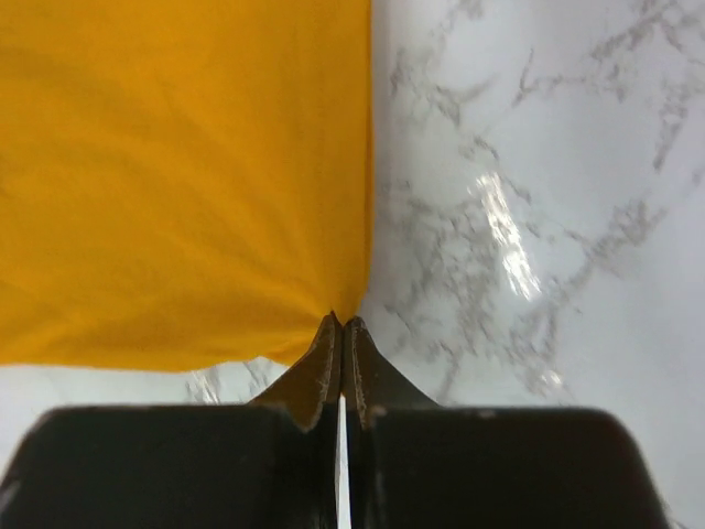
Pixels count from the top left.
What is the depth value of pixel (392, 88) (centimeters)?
13.6
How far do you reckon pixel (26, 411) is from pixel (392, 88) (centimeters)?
20.8
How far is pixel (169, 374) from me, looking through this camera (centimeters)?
17.5
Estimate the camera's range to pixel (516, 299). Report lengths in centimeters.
14.5
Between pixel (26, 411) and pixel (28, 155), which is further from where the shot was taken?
pixel (26, 411)
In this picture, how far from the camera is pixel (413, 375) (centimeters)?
15.7
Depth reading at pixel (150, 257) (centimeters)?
16.1
